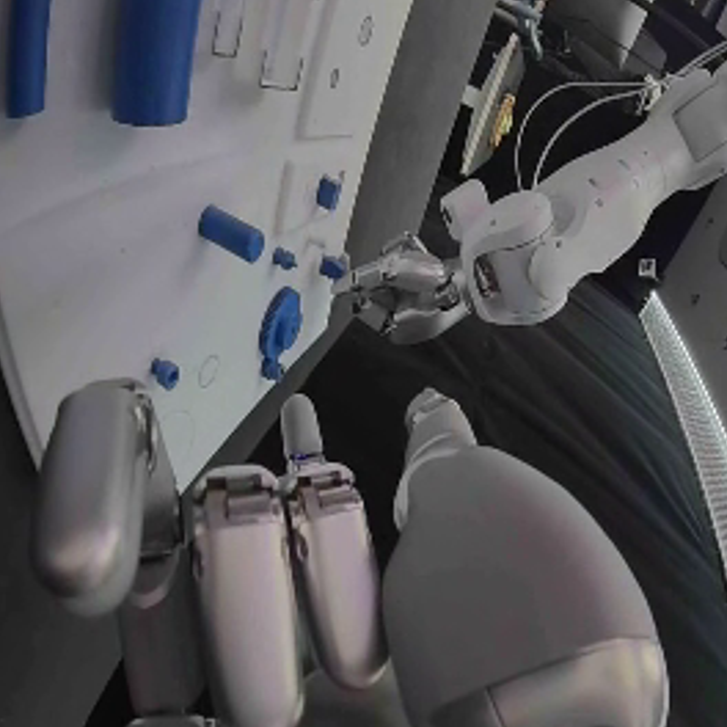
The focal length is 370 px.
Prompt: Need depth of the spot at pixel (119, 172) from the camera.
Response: The spot at pixel (119, 172) sits about 150 millimetres away.

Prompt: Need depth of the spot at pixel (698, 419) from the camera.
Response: The spot at pixel (698, 419) sits about 1467 millimetres away.

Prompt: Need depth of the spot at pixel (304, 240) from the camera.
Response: The spot at pixel (304, 240) sits about 363 millimetres away.

